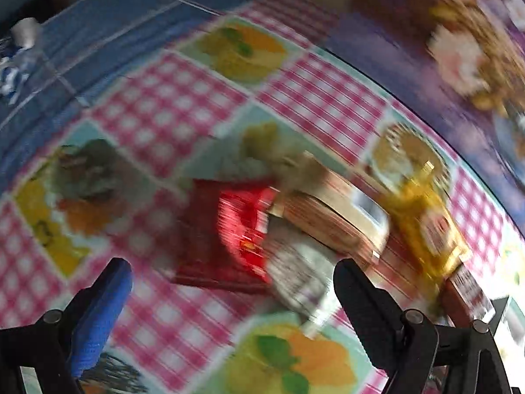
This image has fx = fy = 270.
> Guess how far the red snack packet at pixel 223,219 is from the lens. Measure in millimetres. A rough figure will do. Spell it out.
one hundred sixty-nine millimetres
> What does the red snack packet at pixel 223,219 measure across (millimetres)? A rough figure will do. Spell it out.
fifty-nine millimetres
